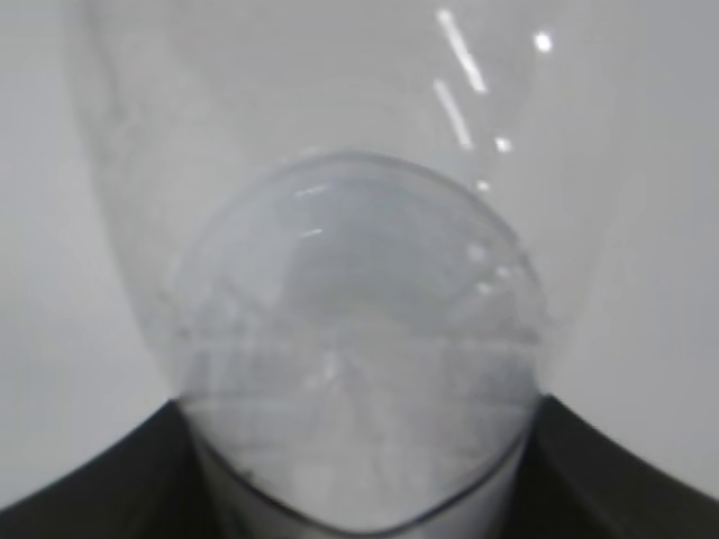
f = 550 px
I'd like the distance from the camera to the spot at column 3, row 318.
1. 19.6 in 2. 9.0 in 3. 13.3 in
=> 3.
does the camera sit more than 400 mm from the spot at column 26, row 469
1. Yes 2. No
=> 2.
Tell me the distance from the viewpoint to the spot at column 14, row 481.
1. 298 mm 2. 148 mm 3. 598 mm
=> 1.
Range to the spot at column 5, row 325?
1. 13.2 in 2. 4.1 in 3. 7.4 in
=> 1.
